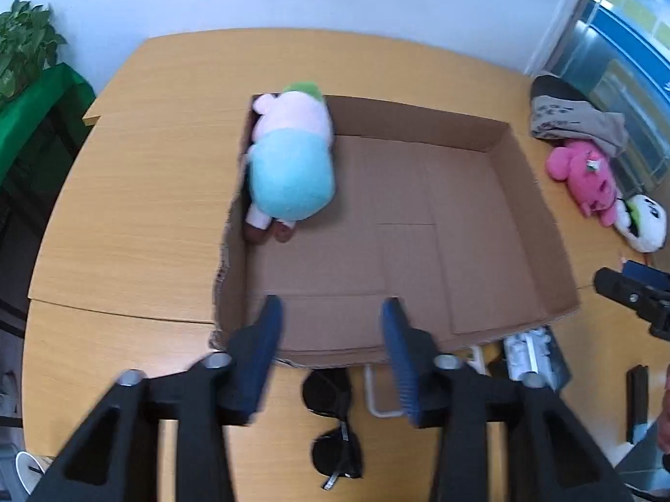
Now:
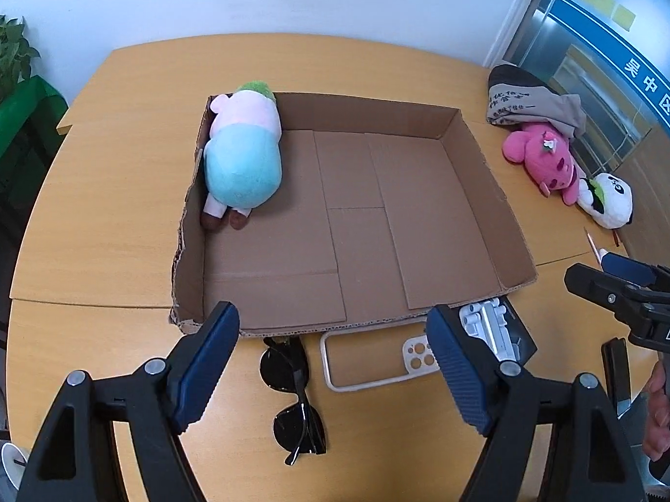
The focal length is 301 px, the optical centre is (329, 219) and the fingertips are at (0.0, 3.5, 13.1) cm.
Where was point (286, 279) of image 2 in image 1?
[333, 299]
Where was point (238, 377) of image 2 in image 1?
[278, 399]
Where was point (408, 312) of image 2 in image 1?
[453, 337]
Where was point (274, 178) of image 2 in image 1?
[325, 190]
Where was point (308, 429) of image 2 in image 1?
[347, 453]
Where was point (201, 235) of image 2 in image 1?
[242, 247]
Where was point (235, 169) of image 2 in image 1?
[283, 178]
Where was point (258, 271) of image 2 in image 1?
[304, 289]
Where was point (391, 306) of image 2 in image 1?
[437, 331]
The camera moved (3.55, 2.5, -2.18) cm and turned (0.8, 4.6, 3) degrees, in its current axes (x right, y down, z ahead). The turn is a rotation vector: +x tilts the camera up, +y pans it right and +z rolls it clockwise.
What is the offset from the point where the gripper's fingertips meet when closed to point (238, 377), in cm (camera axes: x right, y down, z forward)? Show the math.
In image 1: (278, 399)
Lens distortion: too large to triangulate
Depth by eye ≈ 30.2 cm
Right of the camera ≈ -10.5 cm
Down from the camera ≈ 18.2 cm
Offset = (right, down, depth) − fingertips = (-10.5, 18.2, 30.2) − (0.0, 3.5, 13.1) = (-10.5, 14.7, 17.1) cm
Would the fingertips close on that exact spot? no
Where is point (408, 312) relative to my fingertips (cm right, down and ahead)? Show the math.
In image 1: (453, 337)
Lens distortion: too large to triangulate
Depth by eye ≈ 35.4 cm
Right of the camera ≈ 9.8 cm
Down from the camera ≈ 11.7 cm
Offset = (right, down, depth) − fingertips = (9.8, 11.7, 35.4) − (0.0, 3.5, 13.1) = (9.8, 8.2, 22.3) cm
Would the fingertips close on that exact spot? no
